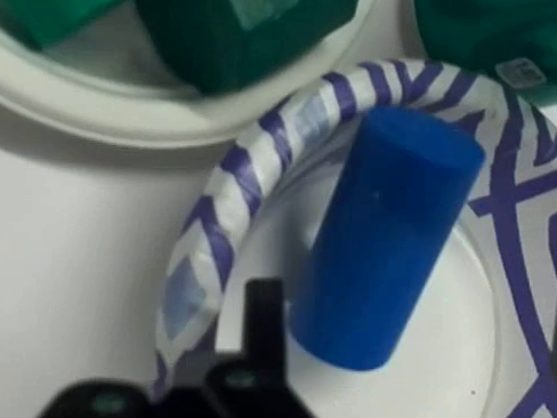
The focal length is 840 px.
Q: From which side should air be blown at the blue cylinder block seen at x=386, y=236 to move it away from the photo's middle, right or left?
A: left
Q: If you covered the half of the photo that does show the blue cylinder block seen at x=386, y=236, which half would stay visible, right or left?
A: left
Q: Suppose the robot wants the patterned black-and-white bowl seen at x=534, y=203 dead centre in its view. Should it rotate the camera right or left?
A: right
Q: Which side of the photo is the white plate seen at x=32, y=101 on, right or left?
A: left
